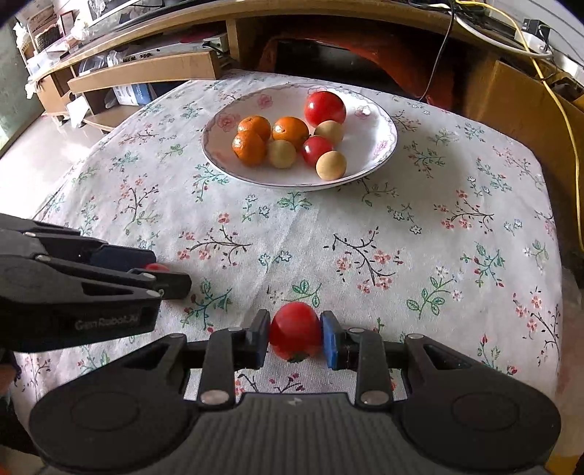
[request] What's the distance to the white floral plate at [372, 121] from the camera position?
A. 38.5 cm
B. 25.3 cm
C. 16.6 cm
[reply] B.
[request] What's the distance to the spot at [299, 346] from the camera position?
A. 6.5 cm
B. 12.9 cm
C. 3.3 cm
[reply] B.
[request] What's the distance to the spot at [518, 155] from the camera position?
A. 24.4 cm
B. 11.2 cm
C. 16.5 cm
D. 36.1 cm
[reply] A.
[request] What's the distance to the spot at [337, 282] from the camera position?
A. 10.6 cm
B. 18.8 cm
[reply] B.
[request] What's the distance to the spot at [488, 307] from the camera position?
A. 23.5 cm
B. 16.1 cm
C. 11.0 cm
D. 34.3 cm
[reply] B.
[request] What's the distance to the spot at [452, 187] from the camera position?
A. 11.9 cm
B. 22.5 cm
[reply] B.
